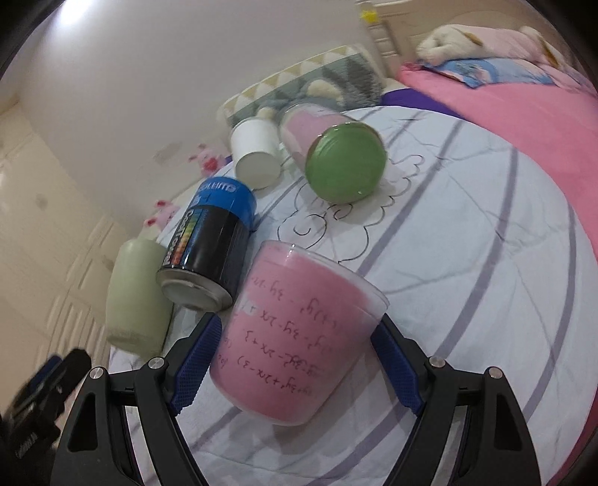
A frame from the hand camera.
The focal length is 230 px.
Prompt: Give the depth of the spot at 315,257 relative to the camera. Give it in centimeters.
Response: 8.2 centimetres.

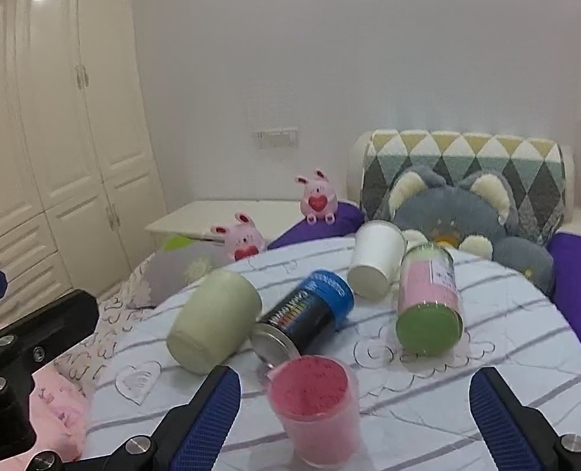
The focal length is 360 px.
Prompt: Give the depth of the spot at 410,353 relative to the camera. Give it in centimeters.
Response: 33.2 centimetres.

